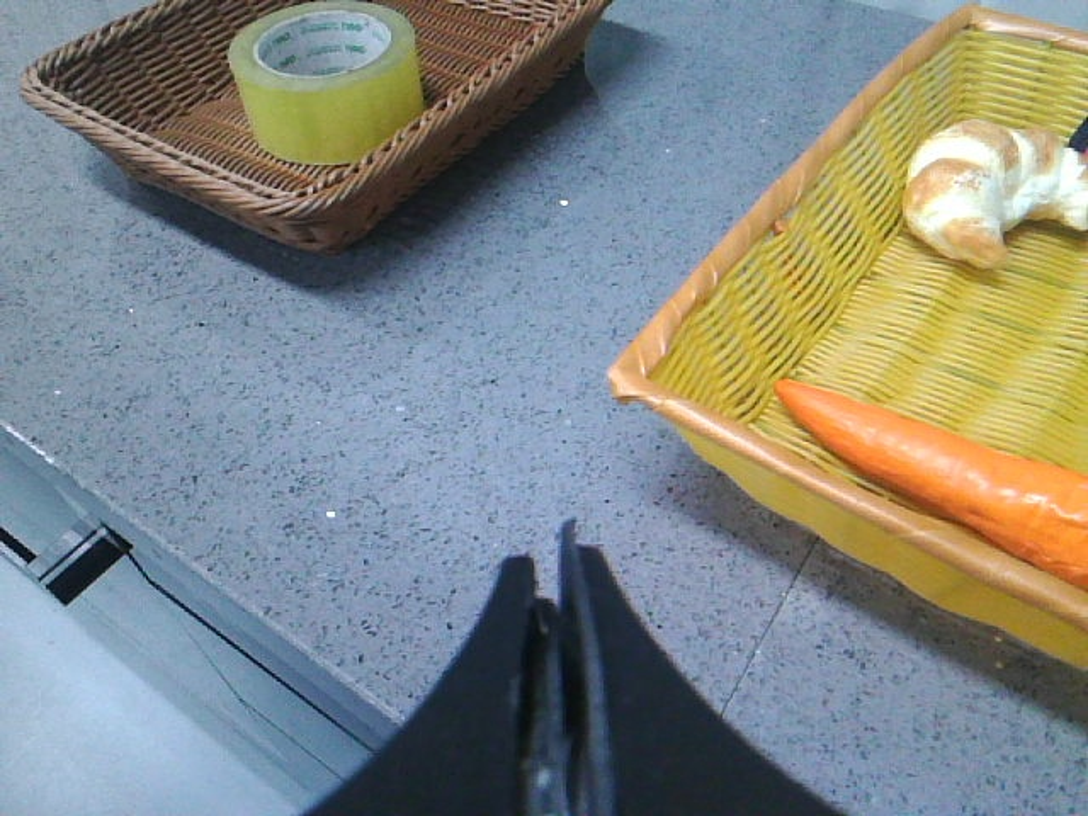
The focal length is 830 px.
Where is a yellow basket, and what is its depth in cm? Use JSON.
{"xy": [714, 323], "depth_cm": 34.5}
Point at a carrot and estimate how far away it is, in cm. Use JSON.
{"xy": [937, 466], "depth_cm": 31.5}
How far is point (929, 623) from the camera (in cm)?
32.1
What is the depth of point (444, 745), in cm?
7.0
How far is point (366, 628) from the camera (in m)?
0.326
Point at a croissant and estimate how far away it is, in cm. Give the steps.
Position in the image: (985, 172)
Edges: (995, 124), (995, 266)
Size in pixels = 266 - 124 = 142 px
Physical size ~ 7.5 cm
Depth = focal length * physical size / size in pixels = 830 * 7.5 / 142 = 43.8 cm
